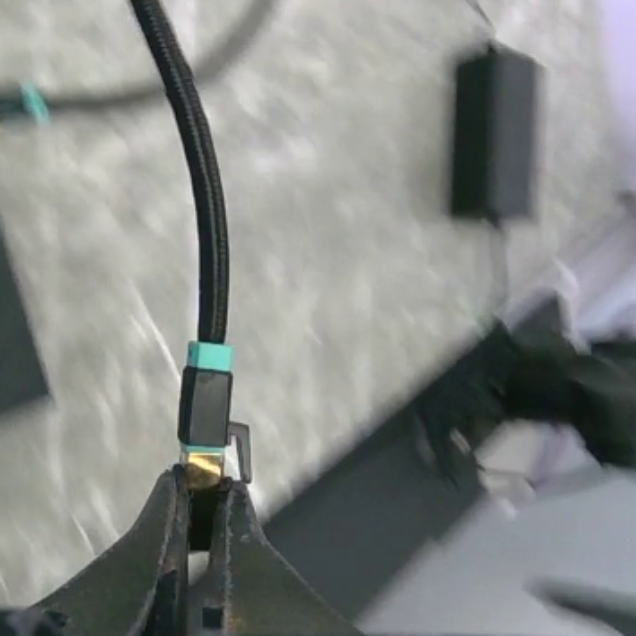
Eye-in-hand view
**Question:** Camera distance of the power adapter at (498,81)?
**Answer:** about 44.0 cm

